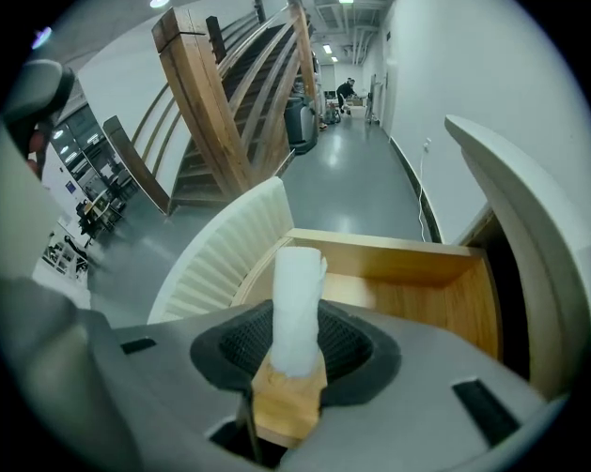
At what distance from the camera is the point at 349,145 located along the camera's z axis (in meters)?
1.730

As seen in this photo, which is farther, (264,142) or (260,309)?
(264,142)

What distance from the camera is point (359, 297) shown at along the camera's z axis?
0.205 meters

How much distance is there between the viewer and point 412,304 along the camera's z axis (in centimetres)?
17.8

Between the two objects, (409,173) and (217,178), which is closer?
(217,178)

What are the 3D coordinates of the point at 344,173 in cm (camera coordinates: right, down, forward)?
(49.6, -63.8, 132.2)

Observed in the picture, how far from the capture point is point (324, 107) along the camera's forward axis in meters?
2.186

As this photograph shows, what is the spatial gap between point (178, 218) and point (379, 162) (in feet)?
7.806

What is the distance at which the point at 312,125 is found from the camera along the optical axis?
1.585 m

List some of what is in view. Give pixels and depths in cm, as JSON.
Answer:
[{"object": "white roll", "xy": [298, 303], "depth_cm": 9.5}]

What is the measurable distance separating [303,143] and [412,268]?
190.0 centimetres

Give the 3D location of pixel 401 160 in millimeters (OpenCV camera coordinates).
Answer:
(1239, -873, 1303)

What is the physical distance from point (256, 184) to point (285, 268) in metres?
0.841

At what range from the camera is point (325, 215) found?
1.021 m

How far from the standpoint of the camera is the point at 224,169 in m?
0.622

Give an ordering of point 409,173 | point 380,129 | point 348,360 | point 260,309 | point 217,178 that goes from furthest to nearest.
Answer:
point 380,129
point 409,173
point 217,178
point 260,309
point 348,360

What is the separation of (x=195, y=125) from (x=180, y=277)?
27.92 inches

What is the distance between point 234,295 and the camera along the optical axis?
14.6 centimetres
